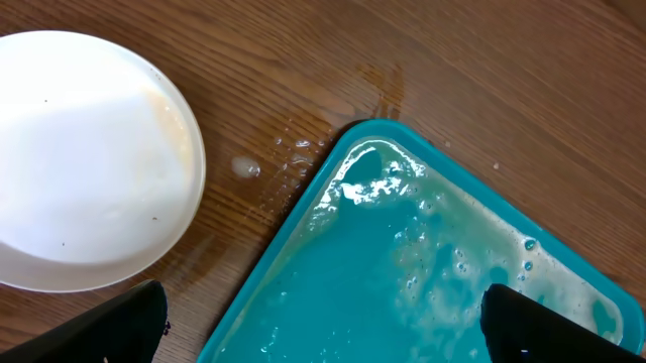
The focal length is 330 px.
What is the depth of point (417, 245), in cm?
31.6
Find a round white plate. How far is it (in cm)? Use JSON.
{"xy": [82, 160], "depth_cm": 25.6}
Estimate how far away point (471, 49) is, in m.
0.33
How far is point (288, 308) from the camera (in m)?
0.29
